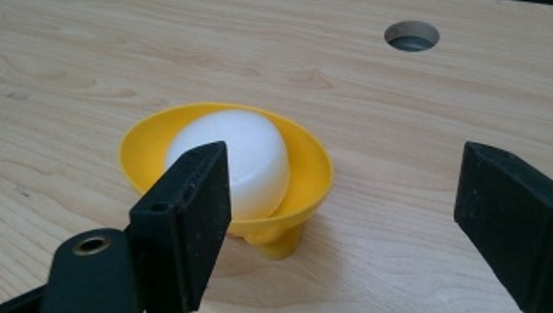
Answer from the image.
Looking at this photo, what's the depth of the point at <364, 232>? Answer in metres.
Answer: 0.23 m
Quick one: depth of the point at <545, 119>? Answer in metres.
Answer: 0.25 m
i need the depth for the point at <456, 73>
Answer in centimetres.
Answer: 30 cm
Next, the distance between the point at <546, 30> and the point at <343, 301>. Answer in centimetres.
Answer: 30 cm
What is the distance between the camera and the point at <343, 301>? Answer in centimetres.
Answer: 20 cm
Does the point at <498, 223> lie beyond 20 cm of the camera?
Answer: no
